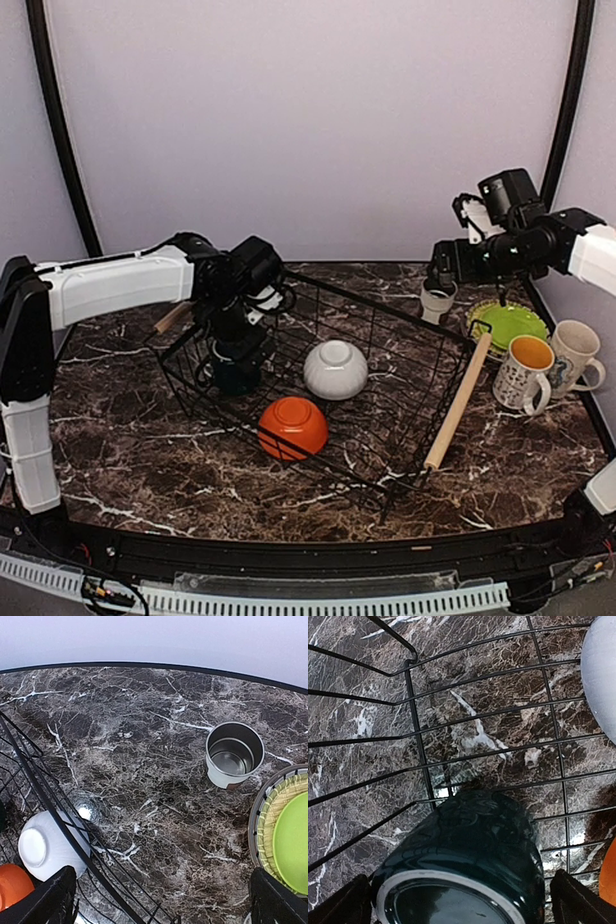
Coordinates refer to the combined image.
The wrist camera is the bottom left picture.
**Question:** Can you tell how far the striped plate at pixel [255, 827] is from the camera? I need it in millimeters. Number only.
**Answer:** 271

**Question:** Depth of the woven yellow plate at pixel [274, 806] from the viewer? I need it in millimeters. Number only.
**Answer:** 271

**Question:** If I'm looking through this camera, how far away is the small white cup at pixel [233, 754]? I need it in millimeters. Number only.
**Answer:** 343

